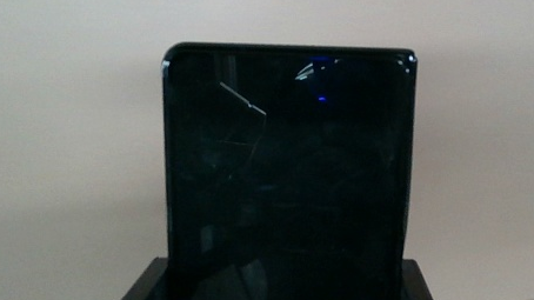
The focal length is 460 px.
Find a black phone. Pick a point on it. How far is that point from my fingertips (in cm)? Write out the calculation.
Where the fingertips would meet: at (284, 276), depth ~ 16.4 cm
Black phone: at (289, 137), depth ~ 12.7 cm
Forward = object depth - fingertip depth = 12.7 - 16.4 = -3.7 cm
Right of the fingertips ~ 0.4 cm
Down from the fingertips ~ -5.3 cm
Total distance = sqrt(forward**2 + right**2 + down**2) = sqrt((-3.7)**2 + 0.4**2 + (-5.3)**2) = 6.5 cm
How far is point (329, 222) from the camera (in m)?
0.130
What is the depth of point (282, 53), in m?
0.124
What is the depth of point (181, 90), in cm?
12.8
